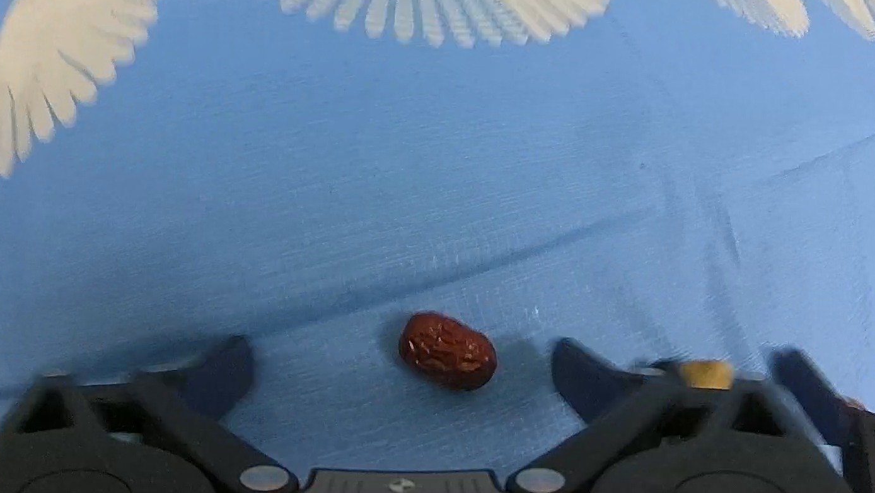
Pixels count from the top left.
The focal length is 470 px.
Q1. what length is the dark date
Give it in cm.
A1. 3.3 cm

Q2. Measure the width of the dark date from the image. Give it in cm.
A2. 2.1 cm

